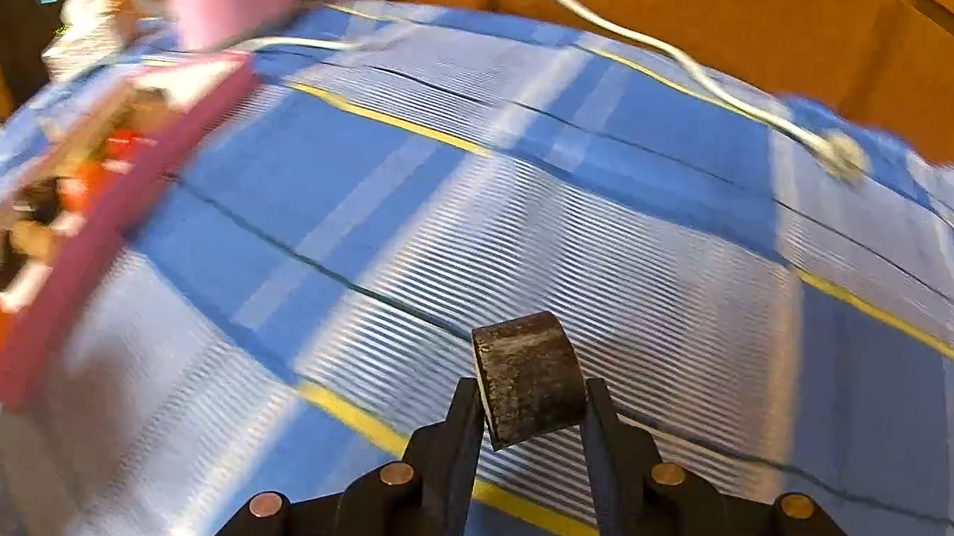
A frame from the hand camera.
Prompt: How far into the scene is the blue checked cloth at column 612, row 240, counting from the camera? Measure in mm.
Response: ~203 millimetres

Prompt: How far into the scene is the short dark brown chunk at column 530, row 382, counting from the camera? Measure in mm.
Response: ~103 millimetres

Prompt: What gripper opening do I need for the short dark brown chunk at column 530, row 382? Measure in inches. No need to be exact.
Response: ~1 inch

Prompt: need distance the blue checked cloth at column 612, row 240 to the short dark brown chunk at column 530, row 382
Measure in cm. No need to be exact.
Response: ~11 centimetres

